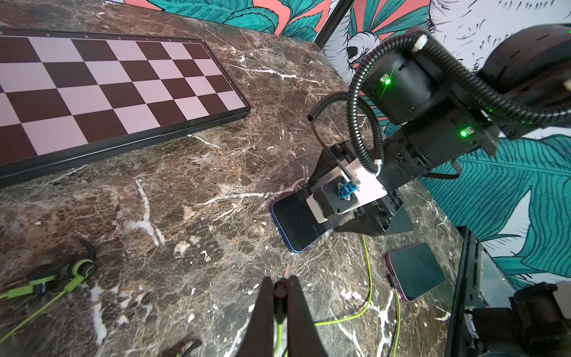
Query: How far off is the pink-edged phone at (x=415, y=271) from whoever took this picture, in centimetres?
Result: It's about 36.1 centimetres away.
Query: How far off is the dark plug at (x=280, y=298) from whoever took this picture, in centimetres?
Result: It's about 8.3 centimetres away.
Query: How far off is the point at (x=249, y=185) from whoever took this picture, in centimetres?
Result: It's about 28.0 centimetres away.
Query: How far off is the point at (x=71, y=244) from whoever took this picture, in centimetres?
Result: It's about 16.6 centimetres away.
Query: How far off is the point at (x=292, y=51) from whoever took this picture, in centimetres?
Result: It's about 56.2 centimetres away.
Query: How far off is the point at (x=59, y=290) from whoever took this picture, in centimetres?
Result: It's about 15.0 centimetres away.
